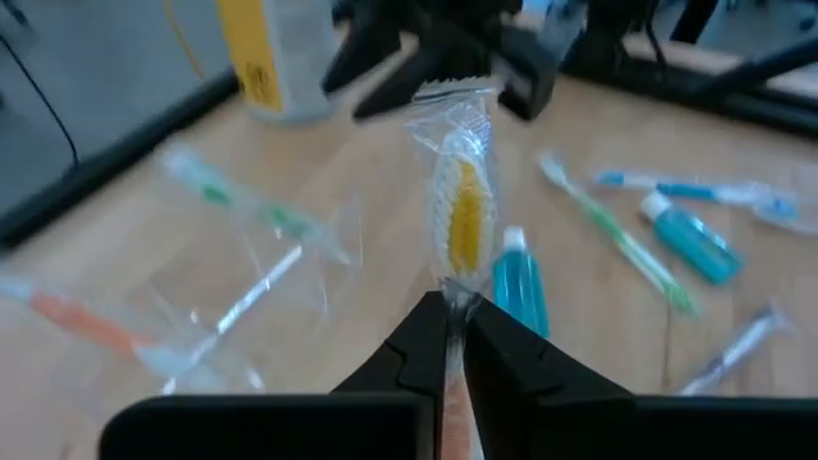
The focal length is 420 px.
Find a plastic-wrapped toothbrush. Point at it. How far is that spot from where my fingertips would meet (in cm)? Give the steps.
Where the fingertips would meet: at (450, 306), depth: about 11.0 cm
Plastic-wrapped toothbrush: at (632, 248), depth: about 35.3 cm
Forward = object depth - fingertip depth = 35.3 - 11.0 = 24.3 cm
Right of the fingertips: about 17.8 cm
Down from the fingertips: about -0.7 cm
Total distance = sqrt(forward^2 + right^2 + down^2) = sqrt(24.3^2 + 17.8^2 + (-0.7)^2) = 30.1 cm
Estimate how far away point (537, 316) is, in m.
0.297
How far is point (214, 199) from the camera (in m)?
0.375
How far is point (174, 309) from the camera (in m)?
0.302
